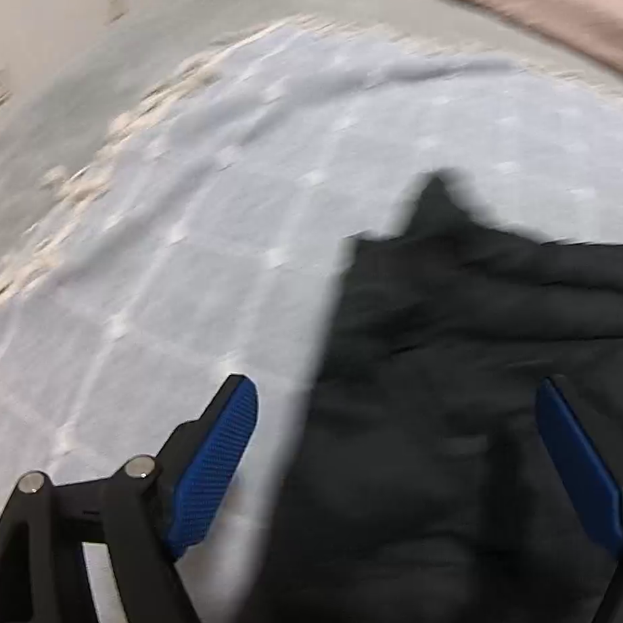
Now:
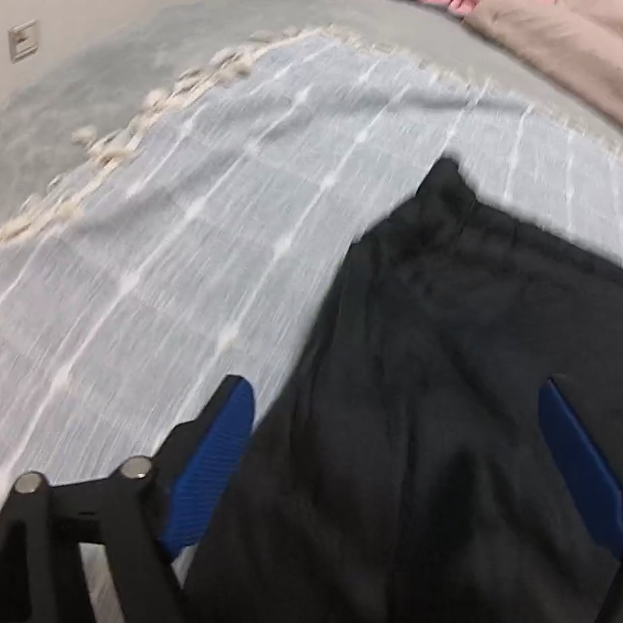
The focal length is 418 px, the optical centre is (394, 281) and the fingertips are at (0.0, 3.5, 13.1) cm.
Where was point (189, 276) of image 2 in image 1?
[180, 306]
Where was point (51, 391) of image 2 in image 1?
[59, 453]
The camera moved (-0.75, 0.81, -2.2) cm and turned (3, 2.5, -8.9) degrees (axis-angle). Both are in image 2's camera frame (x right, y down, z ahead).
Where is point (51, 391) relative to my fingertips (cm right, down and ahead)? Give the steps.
Same point in image 1: (59, 453)
Lens distortion: too large to triangulate
Depth by eye: about 14.2 cm
Right of the camera: about -16.2 cm
Down from the camera: about 5.2 cm
From the fingertips = (right, down, depth) - fingertips = (-16.2, 5.2, 14.2) - (0.0, 3.5, 13.1) = (-16.2, 1.7, 1.1) cm
Would the fingertips close on that exact spot? no
